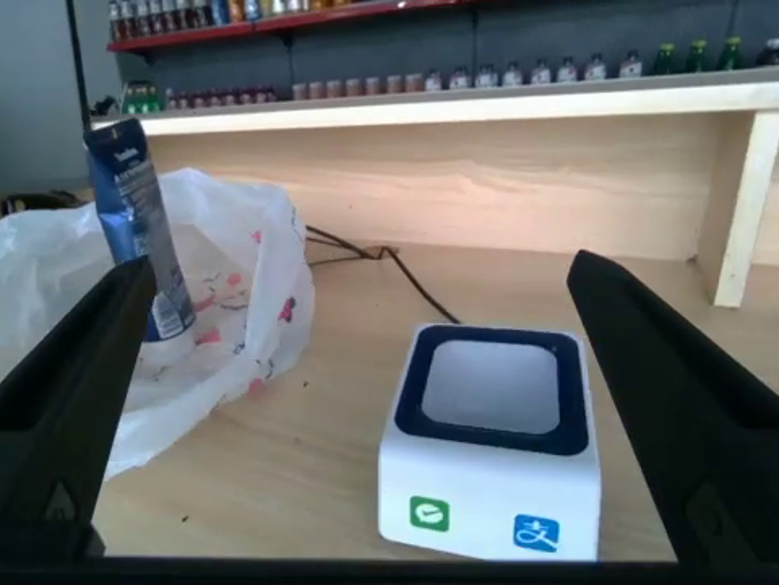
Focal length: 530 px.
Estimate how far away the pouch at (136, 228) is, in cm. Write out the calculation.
Real size ≈ 17.4 cm
Endpoints: (108, 126), (168, 340)
Apparent size = √((168 - 108)² + (340 - 126)²) = 222 px
Depth = focal length · real size / apparent size = 530 · 17.4 / 222 = 41.5 cm
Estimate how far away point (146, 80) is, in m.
2.35
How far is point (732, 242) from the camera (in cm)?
44.3
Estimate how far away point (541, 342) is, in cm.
30.2
